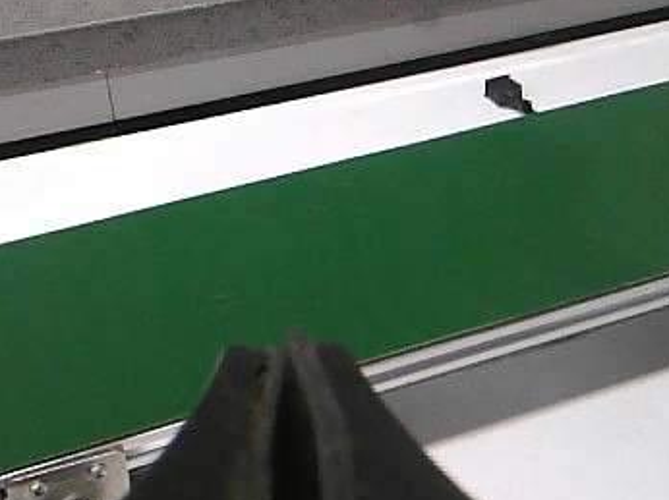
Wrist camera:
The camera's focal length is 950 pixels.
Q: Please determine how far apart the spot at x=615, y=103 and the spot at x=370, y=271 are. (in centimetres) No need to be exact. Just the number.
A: 22
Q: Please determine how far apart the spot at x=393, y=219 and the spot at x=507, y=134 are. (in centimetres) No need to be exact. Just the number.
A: 11
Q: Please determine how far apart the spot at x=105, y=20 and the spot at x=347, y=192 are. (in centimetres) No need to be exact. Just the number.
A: 24
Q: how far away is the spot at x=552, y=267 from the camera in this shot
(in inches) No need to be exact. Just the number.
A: 19
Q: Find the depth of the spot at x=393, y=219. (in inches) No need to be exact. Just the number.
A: 20
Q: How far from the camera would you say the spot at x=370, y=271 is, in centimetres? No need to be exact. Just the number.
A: 48
